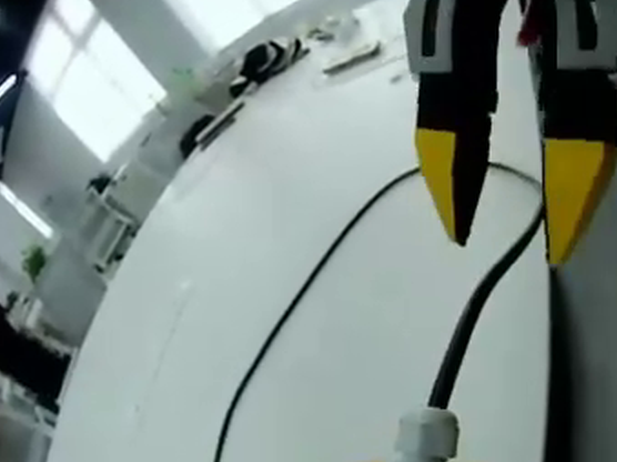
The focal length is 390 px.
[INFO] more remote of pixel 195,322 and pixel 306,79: pixel 306,79
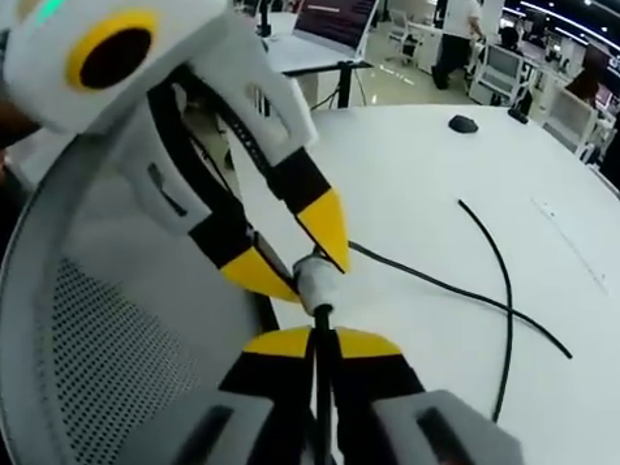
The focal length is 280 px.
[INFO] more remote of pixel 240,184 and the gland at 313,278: pixel 240,184
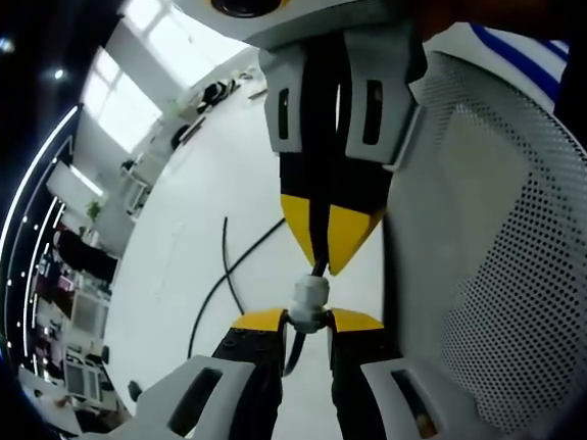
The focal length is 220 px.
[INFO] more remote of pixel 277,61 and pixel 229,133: pixel 229,133
